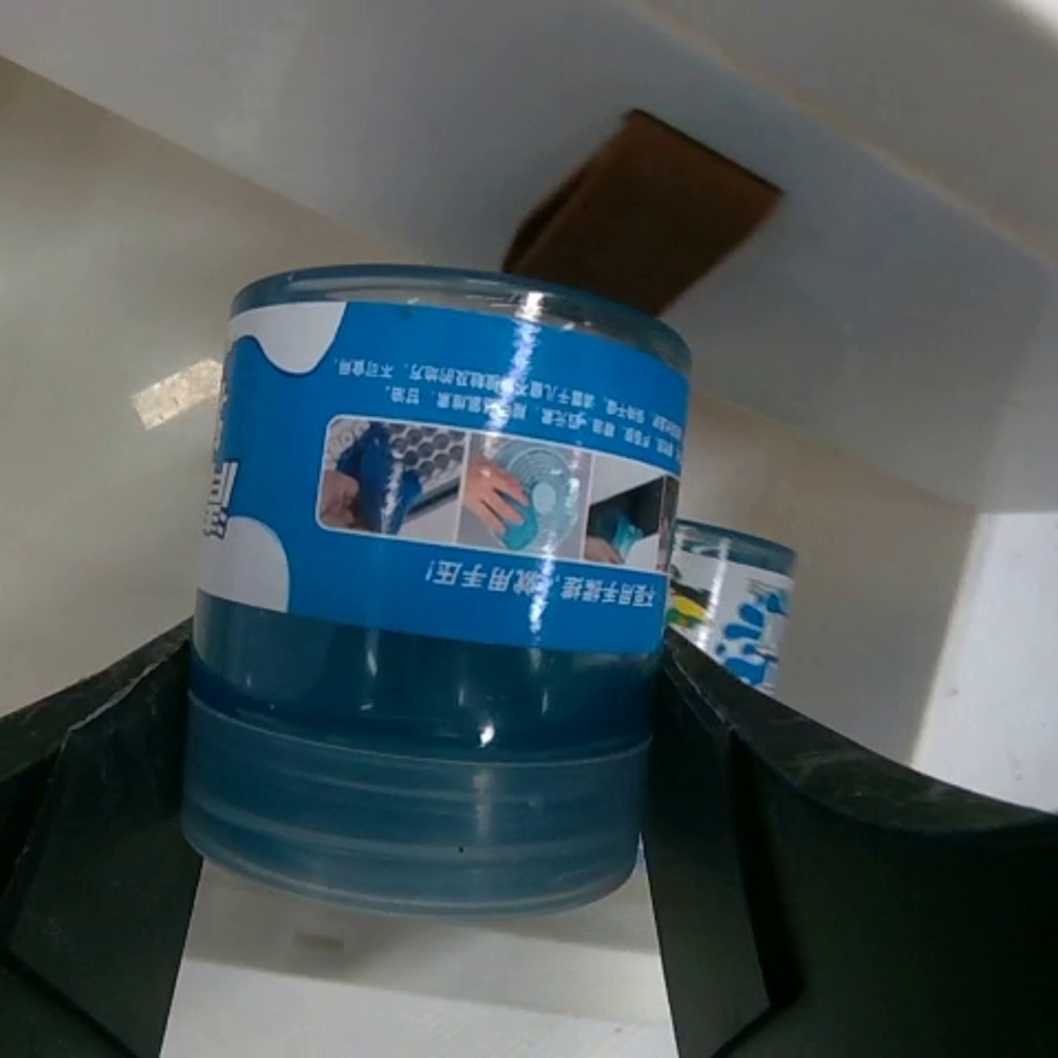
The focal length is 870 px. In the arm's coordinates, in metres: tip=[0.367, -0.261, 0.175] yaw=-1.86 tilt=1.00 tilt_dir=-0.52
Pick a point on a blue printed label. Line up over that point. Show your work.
Blue printed label: pixel (435, 472)
Spot straight below the gripper: (428, 634)
Offset right in the image: about -0.015 m
Offset up in the image: about 0.020 m
Image right, in the arm's axes = (cos(yaw), sin(yaw)) = (cos(-1.86), sin(-1.86)) = (-0.285, -0.958)
Image up, in the arm's axes = (-sin(yaw), cos(yaw)) = (0.958, -0.285)
Move = offset right * image right + offset up * image up = -0.015 * (-0.285, -0.958) + 0.020 * (0.958, -0.285) = (0.023, 0.009) m
New position = tip + move = (0.367, -0.261) + (0.023, 0.009) = (0.390, -0.252) m
Length of the move = sqrt(0.023^2 + 0.009^2) = 0.025 m
Lined up already (within 0.02 m)? 0.025 >= 0.02, so no
